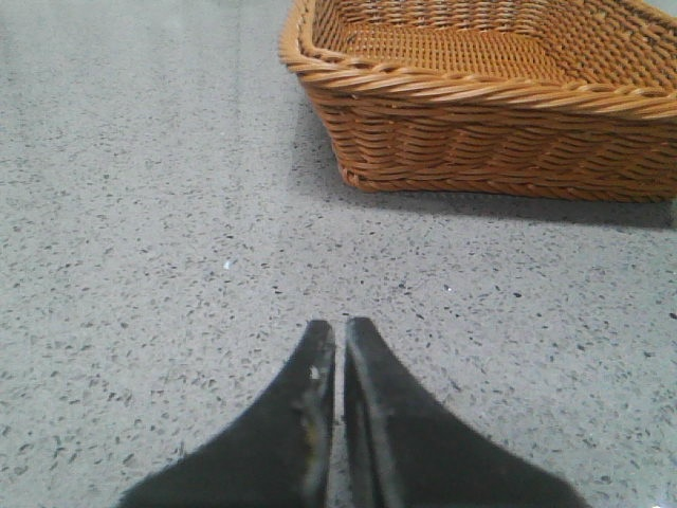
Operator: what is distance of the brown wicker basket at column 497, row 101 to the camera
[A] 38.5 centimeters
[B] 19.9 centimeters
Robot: [B]
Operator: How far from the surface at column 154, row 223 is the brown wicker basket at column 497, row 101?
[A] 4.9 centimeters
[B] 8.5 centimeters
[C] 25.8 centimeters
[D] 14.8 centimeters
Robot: [D]
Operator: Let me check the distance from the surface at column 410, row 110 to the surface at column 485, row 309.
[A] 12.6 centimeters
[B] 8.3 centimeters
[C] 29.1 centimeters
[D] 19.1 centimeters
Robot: [B]
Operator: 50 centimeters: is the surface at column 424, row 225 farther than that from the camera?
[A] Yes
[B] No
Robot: [B]
